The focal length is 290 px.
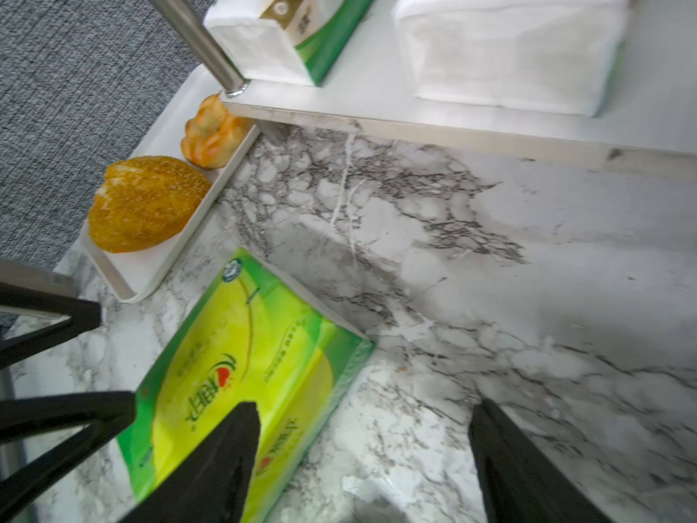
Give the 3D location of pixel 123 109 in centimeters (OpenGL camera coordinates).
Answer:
(-39.1, 24.7, -52.5)

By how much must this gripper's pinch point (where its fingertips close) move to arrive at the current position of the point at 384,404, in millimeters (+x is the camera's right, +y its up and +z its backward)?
(17, -37, -92)

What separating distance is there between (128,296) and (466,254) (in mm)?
352

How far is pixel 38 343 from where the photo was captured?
0.177 metres

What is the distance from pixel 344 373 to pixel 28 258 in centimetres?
61.5

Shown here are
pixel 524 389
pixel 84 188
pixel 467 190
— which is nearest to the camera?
pixel 524 389

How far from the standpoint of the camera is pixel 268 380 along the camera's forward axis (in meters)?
0.153

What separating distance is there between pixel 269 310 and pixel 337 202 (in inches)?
5.12

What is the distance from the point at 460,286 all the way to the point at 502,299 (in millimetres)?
26

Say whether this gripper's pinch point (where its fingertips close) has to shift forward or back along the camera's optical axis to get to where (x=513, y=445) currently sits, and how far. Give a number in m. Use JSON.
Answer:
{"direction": "back", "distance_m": 0.022}

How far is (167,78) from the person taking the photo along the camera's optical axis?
21.86 inches

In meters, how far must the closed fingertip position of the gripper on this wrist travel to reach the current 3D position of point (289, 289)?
0.088

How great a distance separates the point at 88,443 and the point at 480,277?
210mm

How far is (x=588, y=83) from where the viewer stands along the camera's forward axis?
0.359 ft

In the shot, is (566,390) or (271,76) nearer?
(566,390)

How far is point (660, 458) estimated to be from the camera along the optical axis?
12.6 centimetres

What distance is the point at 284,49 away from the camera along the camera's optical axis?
0.198 meters

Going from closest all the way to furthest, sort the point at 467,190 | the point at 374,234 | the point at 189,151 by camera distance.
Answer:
the point at 467,190
the point at 374,234
the point at 189,151

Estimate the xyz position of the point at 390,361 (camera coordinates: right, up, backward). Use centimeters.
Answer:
(2.9, -6.2, -19.5)

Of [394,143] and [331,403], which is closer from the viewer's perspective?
[331,403]

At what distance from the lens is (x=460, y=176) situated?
0.219 m

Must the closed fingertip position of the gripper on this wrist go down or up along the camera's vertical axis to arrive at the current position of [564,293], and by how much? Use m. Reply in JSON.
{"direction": "up", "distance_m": 0.031}

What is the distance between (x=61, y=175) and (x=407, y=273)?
598 mm

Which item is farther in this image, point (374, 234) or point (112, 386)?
point (112, 386)

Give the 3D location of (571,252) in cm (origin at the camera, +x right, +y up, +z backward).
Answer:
(13.4, 0.5, -16.8)

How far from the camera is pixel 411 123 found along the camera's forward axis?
171 mm

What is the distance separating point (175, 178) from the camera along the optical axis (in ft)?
1.067
